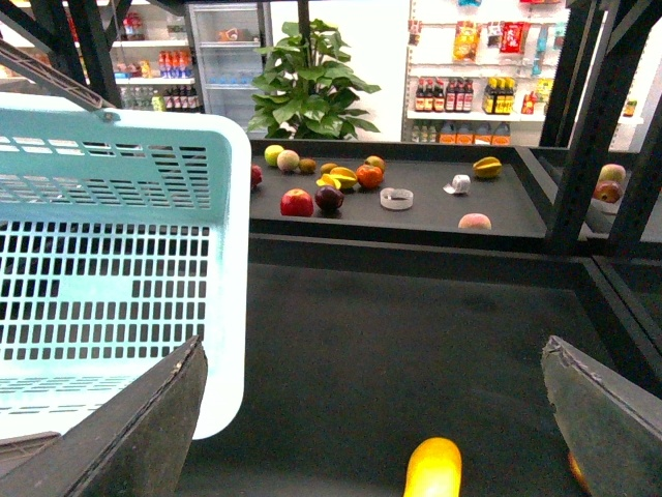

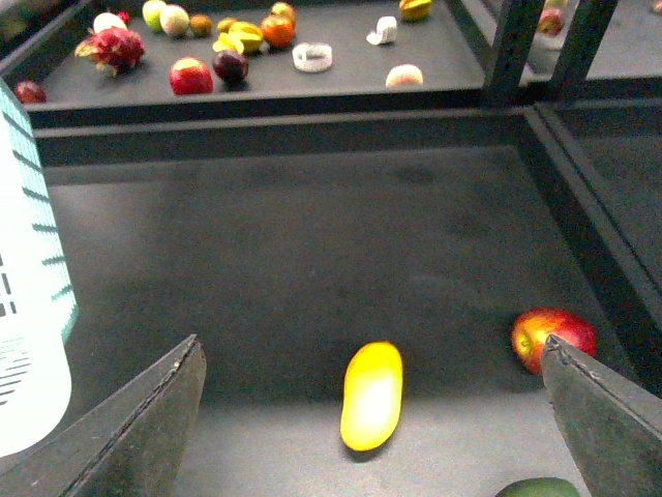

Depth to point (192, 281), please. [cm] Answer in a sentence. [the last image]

The estimated depth of point (192, 281) from the camera is 58.9 centimetres.

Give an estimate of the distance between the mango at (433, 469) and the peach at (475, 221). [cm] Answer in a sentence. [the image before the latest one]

Going straight from the mango at (433, 469) to the peach at (475, 221) covers 66.1 centimetres.

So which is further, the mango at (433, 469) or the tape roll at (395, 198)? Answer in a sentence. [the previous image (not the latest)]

Comparing the tape roll at (395, 198) and the mango at (433, 469), the more distant object is the tape roll.

